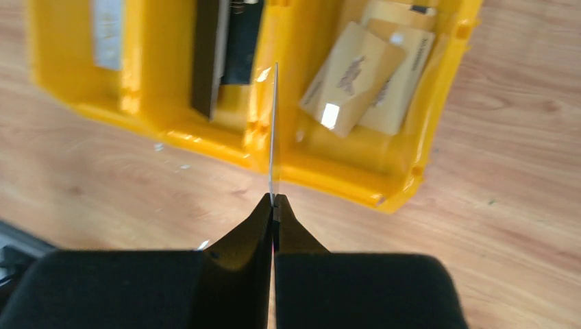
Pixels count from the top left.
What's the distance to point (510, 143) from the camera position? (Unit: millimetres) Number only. 244
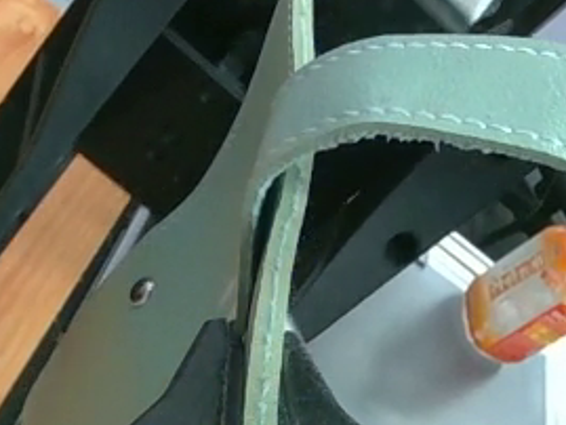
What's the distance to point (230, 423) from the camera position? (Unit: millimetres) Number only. 97
